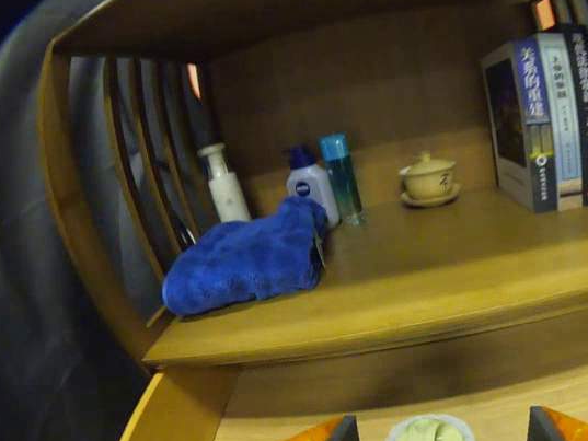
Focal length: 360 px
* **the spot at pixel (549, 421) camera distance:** 0.084 m
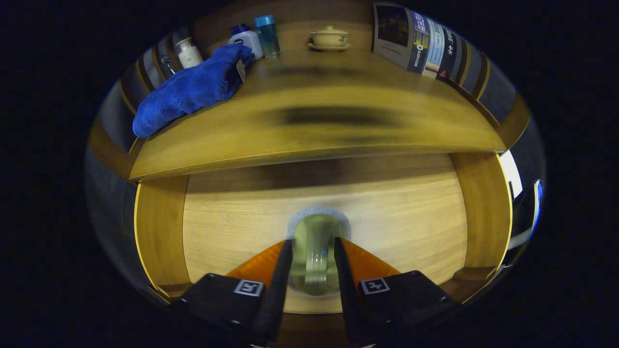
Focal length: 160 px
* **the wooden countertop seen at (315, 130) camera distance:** 0.104 m
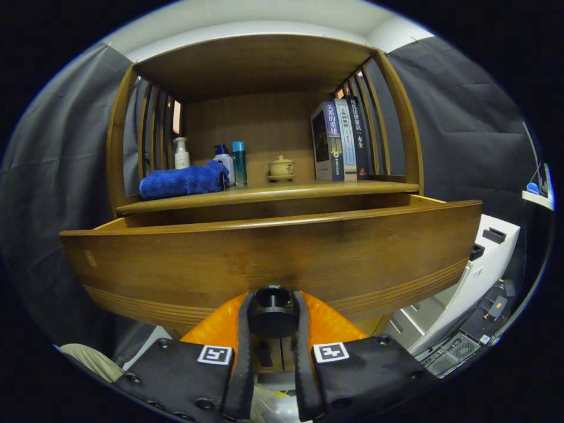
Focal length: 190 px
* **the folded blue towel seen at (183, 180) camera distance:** 0.318 m
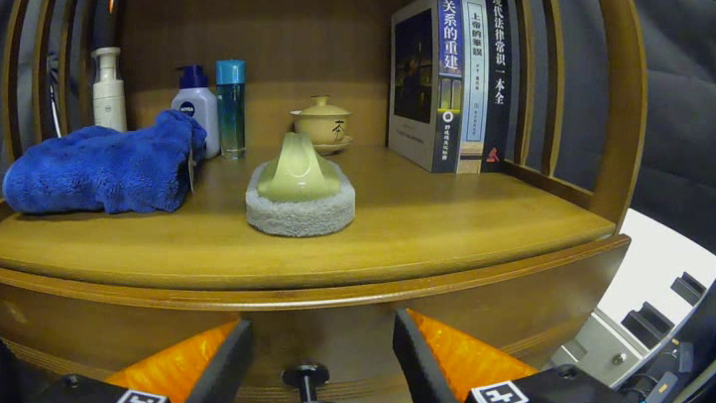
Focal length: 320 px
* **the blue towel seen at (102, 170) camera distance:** 0.181 m
